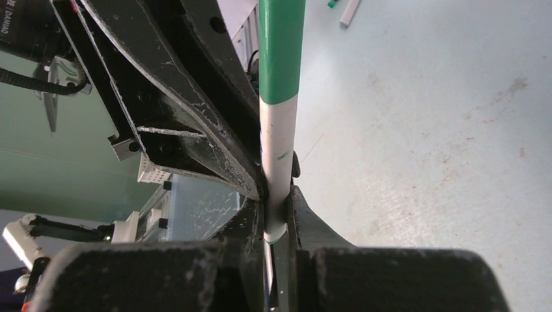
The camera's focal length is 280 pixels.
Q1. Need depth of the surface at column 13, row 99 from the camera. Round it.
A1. 1.33 metres

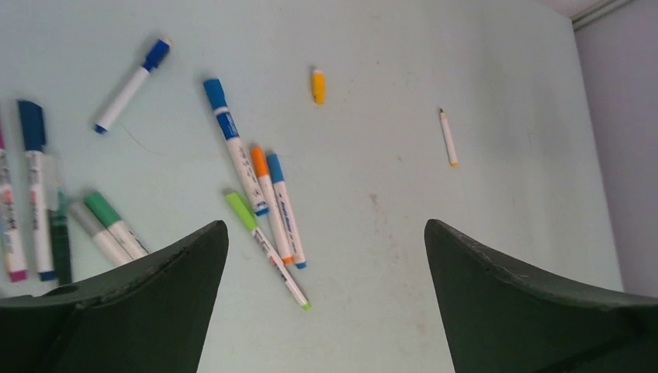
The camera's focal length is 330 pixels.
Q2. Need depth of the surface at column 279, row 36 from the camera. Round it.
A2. 0.39 metres

